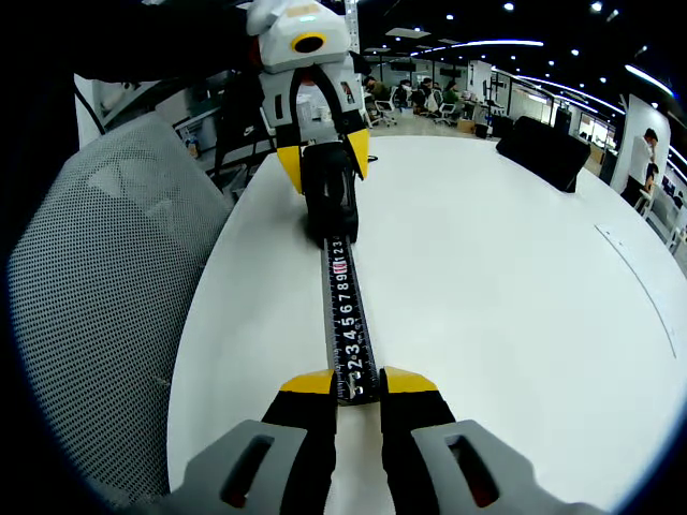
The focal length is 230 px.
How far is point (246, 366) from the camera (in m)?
0.132
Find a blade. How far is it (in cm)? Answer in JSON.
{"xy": [346, 315], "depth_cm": 14.2}
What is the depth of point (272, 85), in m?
0.151
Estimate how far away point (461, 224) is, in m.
0.228
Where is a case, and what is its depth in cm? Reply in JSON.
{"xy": [330, 197], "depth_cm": 18.2}
